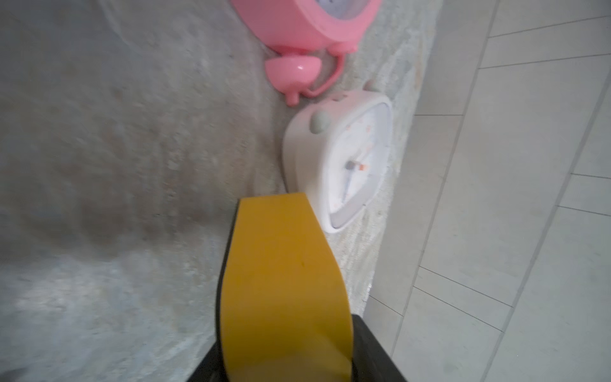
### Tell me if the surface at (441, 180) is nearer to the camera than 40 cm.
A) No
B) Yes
B) Yes

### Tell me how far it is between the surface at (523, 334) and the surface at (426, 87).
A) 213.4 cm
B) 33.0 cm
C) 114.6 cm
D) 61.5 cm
B) 33.0 cm

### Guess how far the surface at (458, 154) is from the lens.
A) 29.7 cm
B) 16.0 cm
A) 29.7 cm

